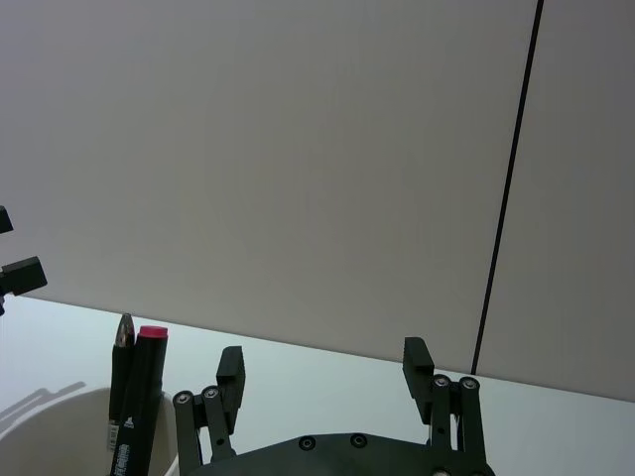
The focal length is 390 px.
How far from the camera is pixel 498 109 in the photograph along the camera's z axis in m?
0.310

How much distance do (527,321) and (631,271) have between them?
0.093 m

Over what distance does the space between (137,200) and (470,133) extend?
0.357 m

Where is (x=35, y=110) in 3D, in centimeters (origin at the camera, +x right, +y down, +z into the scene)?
(-31.7, -14.6, 44.0)

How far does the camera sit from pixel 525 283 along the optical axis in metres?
0.354

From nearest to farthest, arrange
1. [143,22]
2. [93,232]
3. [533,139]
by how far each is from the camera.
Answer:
1. [533,139]
2. [143,22]
3. [93,232]

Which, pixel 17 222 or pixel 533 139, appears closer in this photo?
pixel 533 139

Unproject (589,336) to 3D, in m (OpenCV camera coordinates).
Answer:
(0.252, 0.090, 0.354)

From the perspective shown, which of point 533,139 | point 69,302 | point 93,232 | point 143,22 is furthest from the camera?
point 69,302

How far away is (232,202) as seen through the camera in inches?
16.20

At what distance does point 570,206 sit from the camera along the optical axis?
0.320 m

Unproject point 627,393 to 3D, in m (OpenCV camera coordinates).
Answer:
(0.293, 0.145, 0.363)

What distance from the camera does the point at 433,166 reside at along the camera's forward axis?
0.340 m

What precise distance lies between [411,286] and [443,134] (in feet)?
0.485

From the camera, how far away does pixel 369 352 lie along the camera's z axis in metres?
0.431

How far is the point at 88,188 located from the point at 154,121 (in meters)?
0.131

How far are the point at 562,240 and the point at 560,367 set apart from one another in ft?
0.434

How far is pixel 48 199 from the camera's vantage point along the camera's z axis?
482mm

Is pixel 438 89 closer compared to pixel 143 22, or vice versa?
pixel 438 89

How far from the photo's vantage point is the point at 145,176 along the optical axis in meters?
0.431

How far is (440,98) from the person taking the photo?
31.9 cm

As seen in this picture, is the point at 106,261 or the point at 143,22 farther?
the point at 106,261
